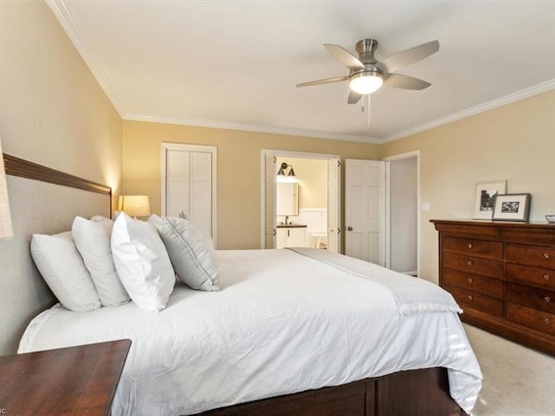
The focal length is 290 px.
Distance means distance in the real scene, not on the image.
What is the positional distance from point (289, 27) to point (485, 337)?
10.7ft

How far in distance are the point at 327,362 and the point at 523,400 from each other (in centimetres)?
154

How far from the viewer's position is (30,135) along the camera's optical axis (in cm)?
151

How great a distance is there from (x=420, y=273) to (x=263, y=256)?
9.33ft

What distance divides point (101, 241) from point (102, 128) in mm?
1910

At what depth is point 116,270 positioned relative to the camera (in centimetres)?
143

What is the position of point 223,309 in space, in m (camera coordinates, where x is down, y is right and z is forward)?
(0.48, -0.25, 1.38)

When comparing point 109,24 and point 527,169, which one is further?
point 527,169

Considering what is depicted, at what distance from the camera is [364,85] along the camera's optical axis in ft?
7.03

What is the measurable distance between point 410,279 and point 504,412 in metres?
1.00

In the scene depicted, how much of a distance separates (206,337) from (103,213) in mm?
2233

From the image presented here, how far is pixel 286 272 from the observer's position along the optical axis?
2.05m

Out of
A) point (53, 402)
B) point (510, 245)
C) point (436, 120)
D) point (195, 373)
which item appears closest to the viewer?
point (53, 402)

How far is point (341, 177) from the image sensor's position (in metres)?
4.88

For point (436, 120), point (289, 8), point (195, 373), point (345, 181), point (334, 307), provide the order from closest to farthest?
point (195, 373)
point (334, 307)
point (289, 8)
point (436, 120)
point (345, 181)

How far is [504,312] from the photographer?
2723mm

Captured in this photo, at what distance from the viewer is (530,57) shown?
2.34 metres

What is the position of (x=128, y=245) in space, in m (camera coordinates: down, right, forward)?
(0.18, -0.70, 1.38)

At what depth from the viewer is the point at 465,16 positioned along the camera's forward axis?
6.05ft

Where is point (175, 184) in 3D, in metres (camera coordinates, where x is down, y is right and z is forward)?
(-0.34, -1.44, 4.13)

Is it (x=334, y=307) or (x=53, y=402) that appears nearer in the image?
(x=53, y=402)

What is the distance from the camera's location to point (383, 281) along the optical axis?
171 centimetres

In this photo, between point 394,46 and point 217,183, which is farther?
point 217,183
